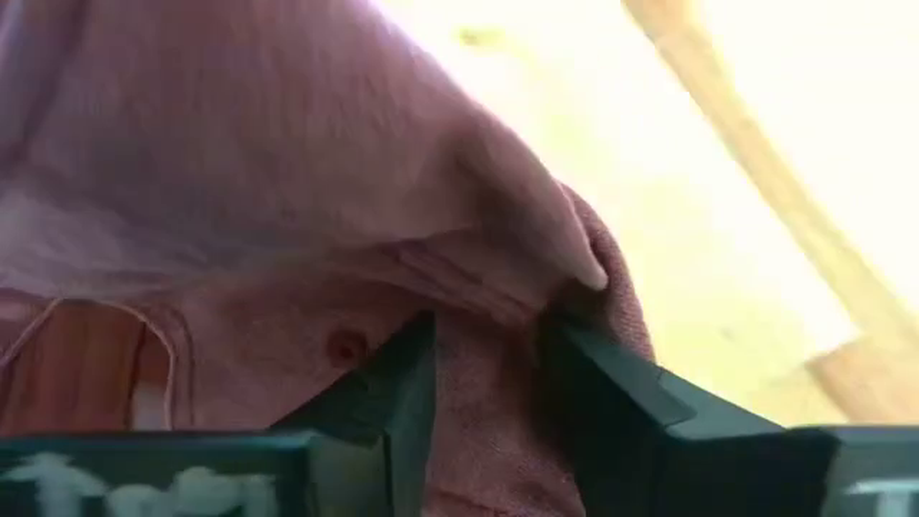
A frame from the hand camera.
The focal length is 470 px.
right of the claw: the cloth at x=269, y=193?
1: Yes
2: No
2
